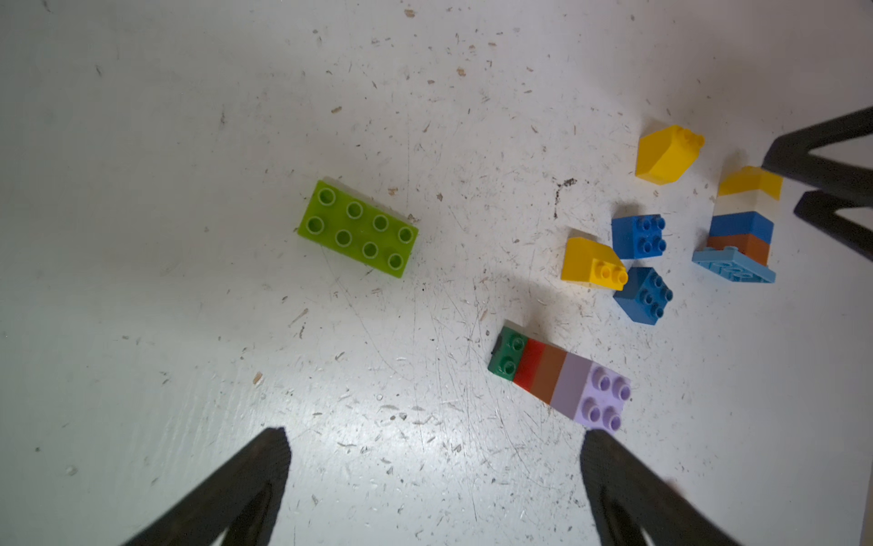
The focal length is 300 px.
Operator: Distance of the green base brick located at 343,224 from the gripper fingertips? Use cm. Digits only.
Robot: 12.2
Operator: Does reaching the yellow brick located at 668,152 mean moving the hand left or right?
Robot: right
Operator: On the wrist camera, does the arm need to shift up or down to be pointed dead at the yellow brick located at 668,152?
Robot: up
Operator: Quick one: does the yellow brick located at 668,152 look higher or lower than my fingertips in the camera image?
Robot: higher
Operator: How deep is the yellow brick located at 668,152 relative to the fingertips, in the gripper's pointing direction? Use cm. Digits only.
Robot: 19.0
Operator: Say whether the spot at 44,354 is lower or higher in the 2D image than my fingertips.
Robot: higher
